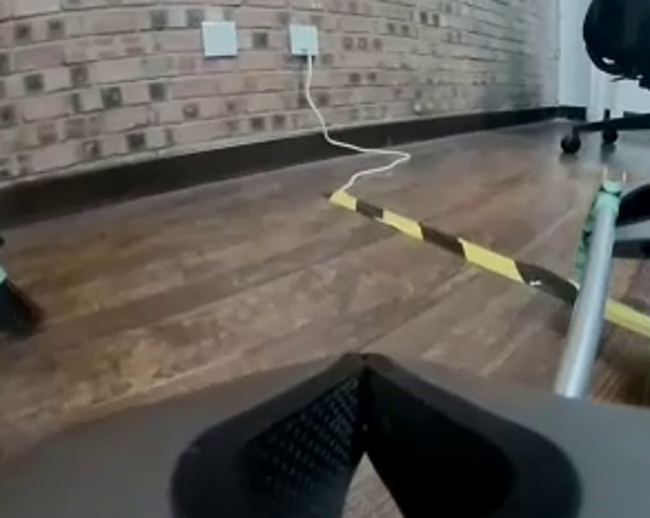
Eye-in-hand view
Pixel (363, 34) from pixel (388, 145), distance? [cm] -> 40.6
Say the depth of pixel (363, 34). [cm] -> 93.3
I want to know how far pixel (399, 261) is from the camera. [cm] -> 45.3
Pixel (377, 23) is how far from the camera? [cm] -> 93.9
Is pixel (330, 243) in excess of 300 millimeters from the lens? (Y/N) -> Y
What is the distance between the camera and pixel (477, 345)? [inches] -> 11.8
